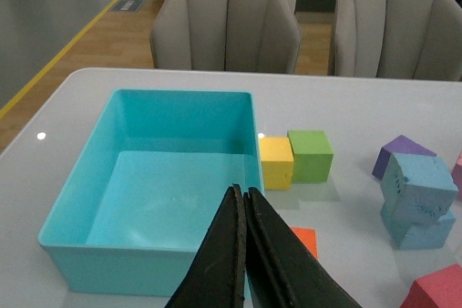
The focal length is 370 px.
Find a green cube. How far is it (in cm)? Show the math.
Location: (310, 144)
Edge pixels: (308, 130), (314, 182)
Size in the image = sqrt((314 - 308)**2 + (182 - 130)**2) = 52 px
Actual size ~ 8.1 cm
Distance = focal length * actual size / size in the image = 370 * 8.1 / 52 = 57.6 cm
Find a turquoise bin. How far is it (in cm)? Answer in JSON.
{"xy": [164, 153], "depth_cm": 63.1}
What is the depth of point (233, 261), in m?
0.070
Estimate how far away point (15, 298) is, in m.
0.418
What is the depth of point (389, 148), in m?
0.548
